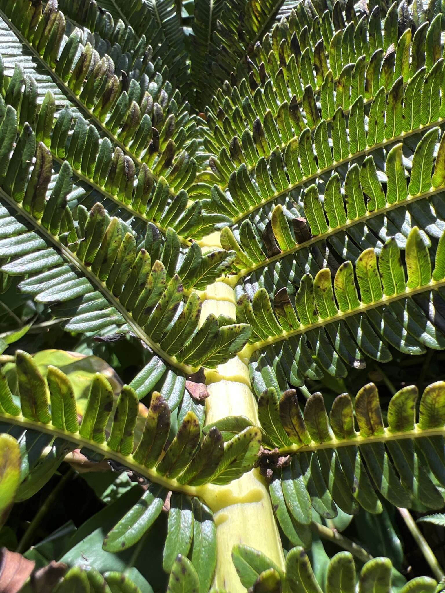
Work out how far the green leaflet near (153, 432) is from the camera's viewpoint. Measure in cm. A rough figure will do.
17 cm
